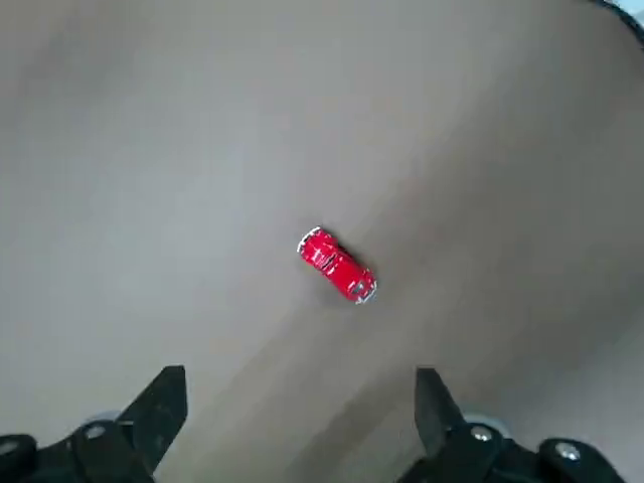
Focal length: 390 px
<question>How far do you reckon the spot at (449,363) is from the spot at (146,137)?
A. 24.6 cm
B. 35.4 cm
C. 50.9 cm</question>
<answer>C.</answer>
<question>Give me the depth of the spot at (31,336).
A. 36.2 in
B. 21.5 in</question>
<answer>B.</answer>
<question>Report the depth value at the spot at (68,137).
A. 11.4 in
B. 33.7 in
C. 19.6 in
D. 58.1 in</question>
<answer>C.</answer>
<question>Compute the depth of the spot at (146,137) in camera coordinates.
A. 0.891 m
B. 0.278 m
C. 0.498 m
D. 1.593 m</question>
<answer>C.</answer>
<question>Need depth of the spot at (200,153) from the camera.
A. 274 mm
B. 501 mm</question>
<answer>B.</answer>
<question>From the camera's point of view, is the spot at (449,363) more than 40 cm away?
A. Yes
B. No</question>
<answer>A.</answer>
